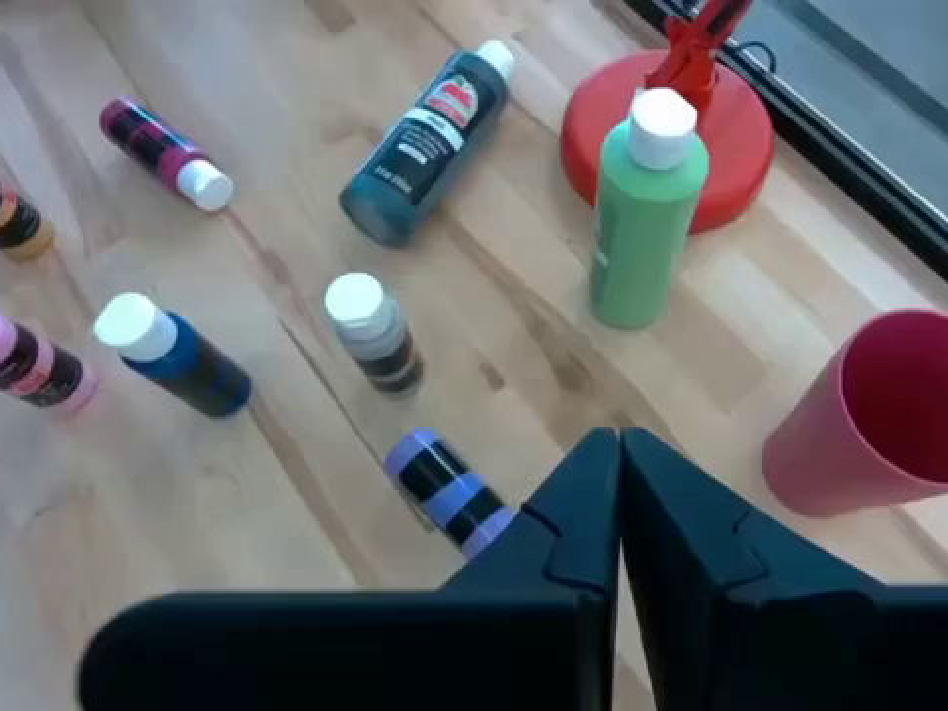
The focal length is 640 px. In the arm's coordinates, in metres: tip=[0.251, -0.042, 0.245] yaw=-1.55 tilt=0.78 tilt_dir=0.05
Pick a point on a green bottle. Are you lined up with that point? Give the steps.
Green bottle: at (654, 160)
Going straight down, the gripper lands at: (603, 580)
Gap right in the picture ~ 0.022 m
Gap up in the picture ~ 0.159 m
Picture right, in the arm's axes = (cos(yaw), sin(yaw)) = (cos(-1.55), sin(-1.55)) = (0.021, -1.000)
Picture up, in the arm's axes = (-sin(yaw), cos(yaw)) = (1.000, 0.021)
Move = gap right * picture right + gap up * picture up = 0.022 * (0.021, -1.000) + 0.159 * (1.000, 0.021) = (0.159, -0.019) m
New position = tip + move = (0.251, -0.042) + (0.159, -0.019) = (0.410, -0.061) m
Distance to move = sqrt(0.159**2 + (-0.019)**2) = 0.160 m
Lined up (within 0.02 m)? 0.160 >= 0.02, so no
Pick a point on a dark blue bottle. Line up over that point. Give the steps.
Dark blue bottle: at (170, 354)
Going straight down, the gripper lands at: (603, 580)
Gap right in the picture ~ -0.208 m
Gap up in the picture ~ 0.096 m
Picture right, in the arm's axes = (cos(yaw), sin(yaw)) = (cos(-1.55), sin(-1.55)) = (0.021, -1.000)
Picture up, in the arm's axes = (-sin(yaw), cos(yaw)) = (1.000, 0.021)
Move = gap right * picture right + gap up * picture up = -0.208 * (0.021, -1.000) + 0.096 * (1.000, 0.021) = (0.092, 0.210) m
New position = tip + move = (0.251, -0.042) + (0.092, 0.210) = (0.343, 0.168) m
Distance to move = sqrt(0.092**2 + 0.210**2) = 0.229 m
Lined up already (within 0.02 m)? 0.229 >= 0.02, so no
